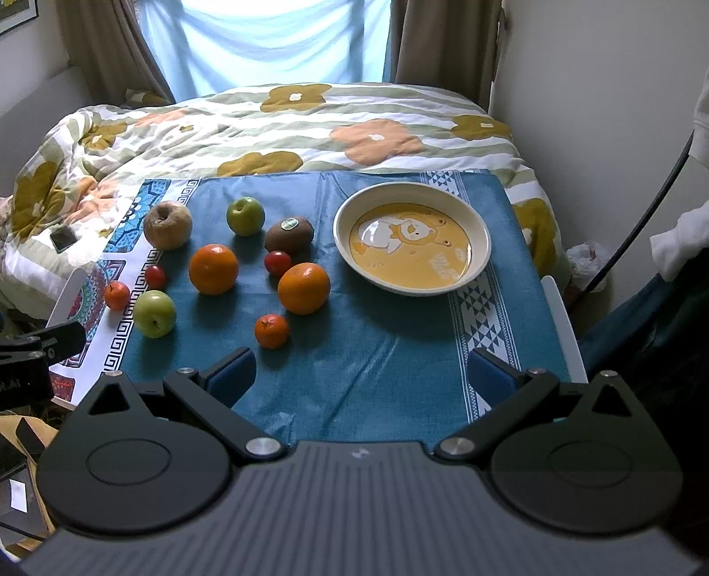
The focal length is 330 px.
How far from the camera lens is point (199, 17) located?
1144mm

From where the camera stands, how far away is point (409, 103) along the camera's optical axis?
1.155m

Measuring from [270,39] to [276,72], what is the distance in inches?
7.71

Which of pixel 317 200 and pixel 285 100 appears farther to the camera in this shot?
pixel 285 100

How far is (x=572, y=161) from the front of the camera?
34.73 inches

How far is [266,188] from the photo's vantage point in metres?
0.518

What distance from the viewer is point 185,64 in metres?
1.336

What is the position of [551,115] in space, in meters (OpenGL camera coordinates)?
(0.695, 0.574, -0.947)

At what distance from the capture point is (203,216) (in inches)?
18.73

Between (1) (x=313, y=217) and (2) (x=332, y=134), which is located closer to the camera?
(1) (x=313, y=217)

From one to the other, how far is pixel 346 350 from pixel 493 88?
1.556 meters

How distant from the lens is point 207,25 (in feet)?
3.908

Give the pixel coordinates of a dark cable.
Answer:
(648, 216)

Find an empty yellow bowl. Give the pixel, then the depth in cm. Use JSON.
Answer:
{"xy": [412, 239], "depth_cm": 43.9}

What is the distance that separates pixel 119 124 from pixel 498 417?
1.624 metres

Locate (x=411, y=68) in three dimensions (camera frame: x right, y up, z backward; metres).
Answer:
(0.255, 0.993, -1.354)

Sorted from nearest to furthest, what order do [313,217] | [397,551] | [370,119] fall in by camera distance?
1. [397,551]
2. [313,217]
3. [370,119]

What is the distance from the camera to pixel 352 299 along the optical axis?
14.95 inches

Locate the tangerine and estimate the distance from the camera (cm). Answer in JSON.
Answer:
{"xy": [271, 330], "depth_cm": 32.6}

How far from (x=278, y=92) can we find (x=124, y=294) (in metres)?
1.176
